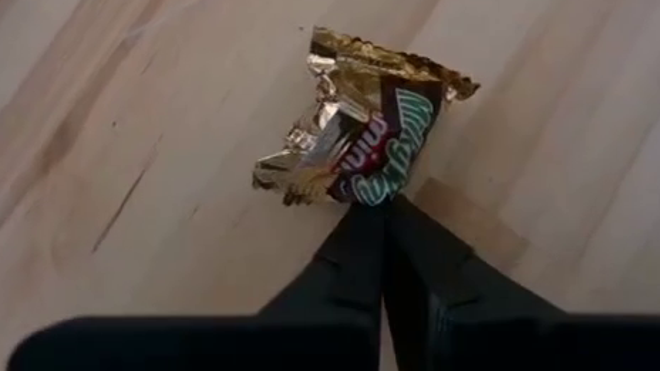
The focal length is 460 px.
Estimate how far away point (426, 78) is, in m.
0.10
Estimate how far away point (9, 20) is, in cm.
13.5
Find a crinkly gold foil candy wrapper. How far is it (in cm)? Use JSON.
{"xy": [386, 90], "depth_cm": 9.5}
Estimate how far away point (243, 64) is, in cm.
11.9
